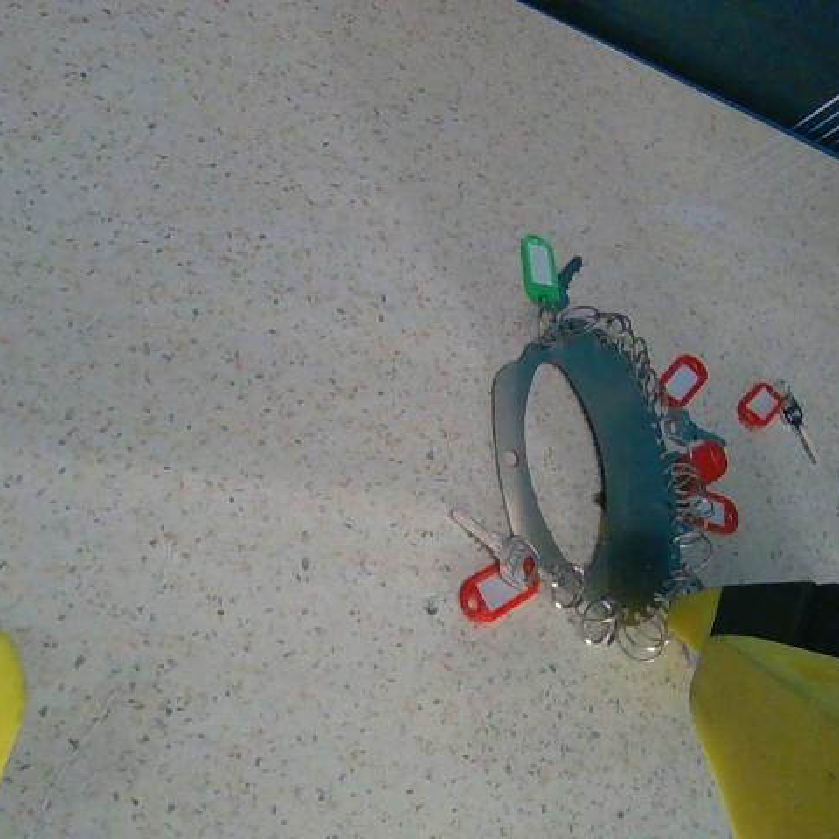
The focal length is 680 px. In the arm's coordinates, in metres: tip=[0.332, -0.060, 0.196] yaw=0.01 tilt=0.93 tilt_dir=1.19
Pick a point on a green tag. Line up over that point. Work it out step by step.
Green tag: at (539, 266)
Going straight down, the gripper lands at: (129, 671)
Error right in the picture ≈ 0.209 m
Error up in the picture ≈ 0.229 m
Picture right, in the arm's axes = (cos(yaw), sin(yaw)) = (cos(0.01), sin(0.01)) = (1.000, 0.010)
Picture up, in the arm's axes = (-sin(yaw), cos(yaw)) = (-0.010, 1.000)
Move = error right · picture right + error up · picture up = 0.209 · (1.000, 0.010) + 0.229 · (-0.010, 1.000) = (0.207, 0.231) m
Goal = tip + move = (0.332, -0.060) + (0.207, 0.231) = (0.539, 0.171) m
Length of the move = √(0.207² + 0.231²) = 0.310 m
Lined up to begin with (within 0.02 m)? 0.310 ≥ 0.02, so no
